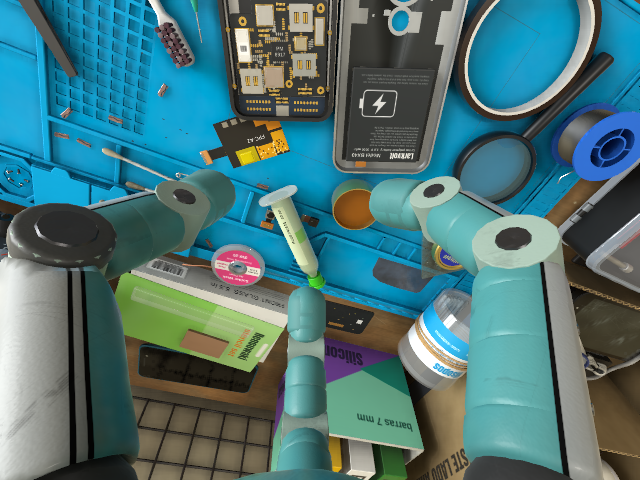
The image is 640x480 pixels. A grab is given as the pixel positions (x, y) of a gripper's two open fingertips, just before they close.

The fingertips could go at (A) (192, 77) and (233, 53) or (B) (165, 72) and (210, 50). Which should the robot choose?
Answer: B

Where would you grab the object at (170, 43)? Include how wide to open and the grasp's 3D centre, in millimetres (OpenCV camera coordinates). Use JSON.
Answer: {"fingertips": [[157, 56], [198, 31]], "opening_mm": 32, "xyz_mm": [-90, -123, 203]}

